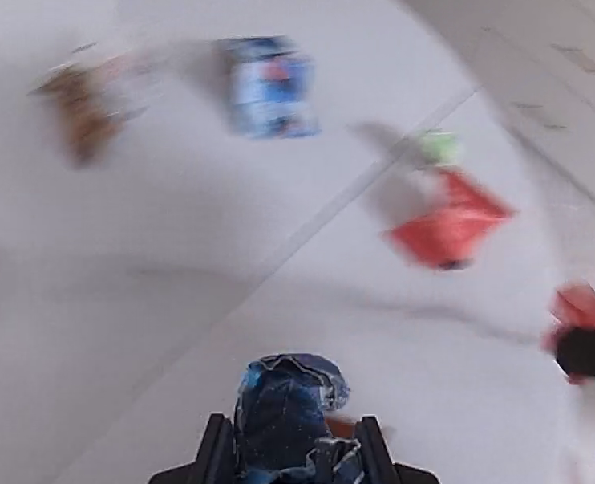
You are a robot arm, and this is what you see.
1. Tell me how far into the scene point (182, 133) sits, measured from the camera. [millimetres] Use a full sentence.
The distance between the lens and point (182, 133) is 325 millimetres.
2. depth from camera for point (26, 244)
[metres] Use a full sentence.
From the viewpoint of this photo, point (26, 244) is 0.248 metres away.
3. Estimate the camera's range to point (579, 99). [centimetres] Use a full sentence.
In camera coordinates, point (579, 99) has a depth of 157.6 centimetres.
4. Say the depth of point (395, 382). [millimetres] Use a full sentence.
From the lens, point (395, 382) is about 254 millimetres away.
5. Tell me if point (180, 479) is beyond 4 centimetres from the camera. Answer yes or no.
Yes.
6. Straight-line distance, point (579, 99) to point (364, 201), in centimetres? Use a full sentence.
A straight line from point (579, 99) to point (364, 201) would be 168.2 centimetres long.
